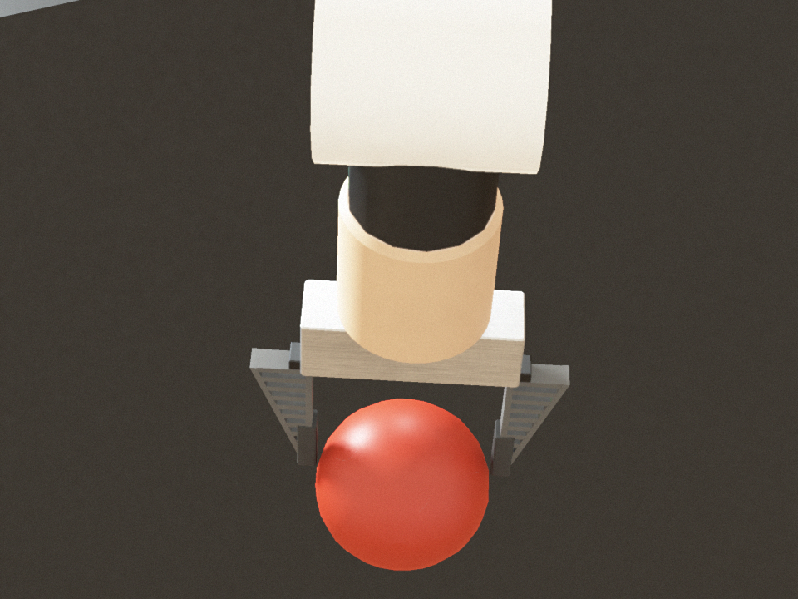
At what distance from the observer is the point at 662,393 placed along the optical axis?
1582 mm

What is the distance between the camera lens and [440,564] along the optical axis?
1656 millimetres

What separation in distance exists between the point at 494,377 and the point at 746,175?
640mm

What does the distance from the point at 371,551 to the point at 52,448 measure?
0.528 m

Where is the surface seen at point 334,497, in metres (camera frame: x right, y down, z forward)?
(-0.030, 0.091, 0.862)

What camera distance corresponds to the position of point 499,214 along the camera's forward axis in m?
0.754

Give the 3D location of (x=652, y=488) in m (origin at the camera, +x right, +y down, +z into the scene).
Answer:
(0.229, 0.171, 1.694)

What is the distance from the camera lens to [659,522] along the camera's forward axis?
68.73 inches

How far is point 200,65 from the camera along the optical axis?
112.3 cm

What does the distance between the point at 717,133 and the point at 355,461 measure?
0.588 metres

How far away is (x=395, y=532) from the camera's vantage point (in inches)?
33.64

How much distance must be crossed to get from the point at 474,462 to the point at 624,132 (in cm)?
50.1

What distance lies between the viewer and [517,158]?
0.688m

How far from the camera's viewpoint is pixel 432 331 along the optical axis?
30.18 inches

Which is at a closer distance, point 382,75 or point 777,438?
point 382,75

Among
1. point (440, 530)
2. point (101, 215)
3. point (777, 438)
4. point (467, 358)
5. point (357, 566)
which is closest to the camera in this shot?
point (467, 358)

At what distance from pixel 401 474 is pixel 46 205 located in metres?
0.407

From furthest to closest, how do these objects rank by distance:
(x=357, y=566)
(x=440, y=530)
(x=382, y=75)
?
(x=357, y=566) > (x=440, y=530) > (x=382, y=75)

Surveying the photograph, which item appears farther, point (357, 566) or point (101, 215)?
point (357, 566)

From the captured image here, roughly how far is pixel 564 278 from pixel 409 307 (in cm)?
66.9

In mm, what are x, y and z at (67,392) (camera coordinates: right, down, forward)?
(-230, 64, 1300)

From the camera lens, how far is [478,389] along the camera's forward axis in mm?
1479

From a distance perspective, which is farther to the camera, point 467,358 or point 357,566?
point 357,566
